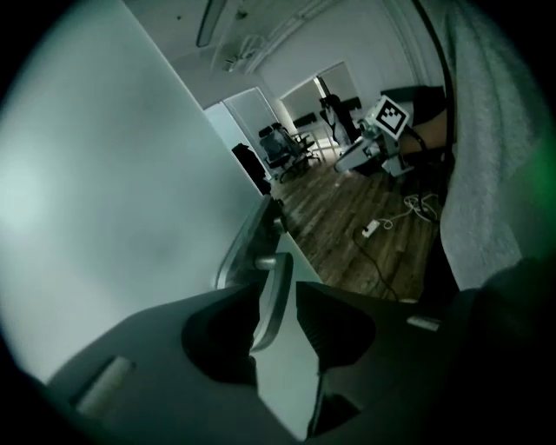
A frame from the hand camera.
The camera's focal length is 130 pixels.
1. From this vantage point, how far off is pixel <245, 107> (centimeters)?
Somewhere near 248.6 centimeters.
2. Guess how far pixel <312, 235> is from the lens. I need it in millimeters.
The camera is 1441 millimeters from pixel <312, 235>.
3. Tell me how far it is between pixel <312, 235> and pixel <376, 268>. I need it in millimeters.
~730 millimeters
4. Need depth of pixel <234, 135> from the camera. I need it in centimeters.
Looks like 257.8 centimeters.
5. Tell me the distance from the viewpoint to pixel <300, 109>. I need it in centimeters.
Looks like 275.6 centimeters.
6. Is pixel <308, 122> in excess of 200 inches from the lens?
No.
